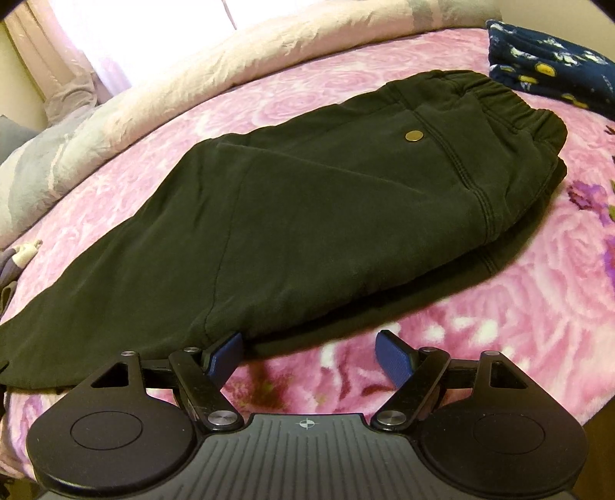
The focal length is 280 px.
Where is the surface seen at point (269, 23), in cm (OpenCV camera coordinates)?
(-12.2, -78.6, 67.7)

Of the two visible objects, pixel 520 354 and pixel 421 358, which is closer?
pixel 421 358

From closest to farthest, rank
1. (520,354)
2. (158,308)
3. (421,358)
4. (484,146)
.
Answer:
(421,358)
(520,354)
(484,146)
(158,308)

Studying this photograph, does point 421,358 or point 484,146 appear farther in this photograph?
point 484,146

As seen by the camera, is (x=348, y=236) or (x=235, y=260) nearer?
(x=348, y=236)

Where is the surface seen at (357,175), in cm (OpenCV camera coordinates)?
(3.6, -6.4, 19.6)

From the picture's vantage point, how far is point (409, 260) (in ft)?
0.478

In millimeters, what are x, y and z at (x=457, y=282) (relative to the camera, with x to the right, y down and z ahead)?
(90, 10, 154)

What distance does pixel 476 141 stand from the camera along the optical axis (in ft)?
0.553

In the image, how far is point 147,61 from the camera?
4.214 feet

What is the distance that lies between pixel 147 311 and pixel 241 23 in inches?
74.56

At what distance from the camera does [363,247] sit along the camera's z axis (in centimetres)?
15.8

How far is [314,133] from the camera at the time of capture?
0.813 ft

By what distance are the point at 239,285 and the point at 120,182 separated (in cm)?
48.8

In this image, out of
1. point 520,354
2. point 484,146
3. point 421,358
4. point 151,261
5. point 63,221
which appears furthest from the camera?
point 63,221

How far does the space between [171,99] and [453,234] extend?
702mm

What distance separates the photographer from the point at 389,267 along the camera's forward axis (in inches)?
5.80

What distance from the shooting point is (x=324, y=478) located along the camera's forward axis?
0.041m

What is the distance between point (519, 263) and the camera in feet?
0.493

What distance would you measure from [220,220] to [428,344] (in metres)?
0.180

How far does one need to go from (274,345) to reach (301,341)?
0.017 m

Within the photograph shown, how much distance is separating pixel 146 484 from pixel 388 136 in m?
0.248

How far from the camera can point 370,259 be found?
15.1 cm
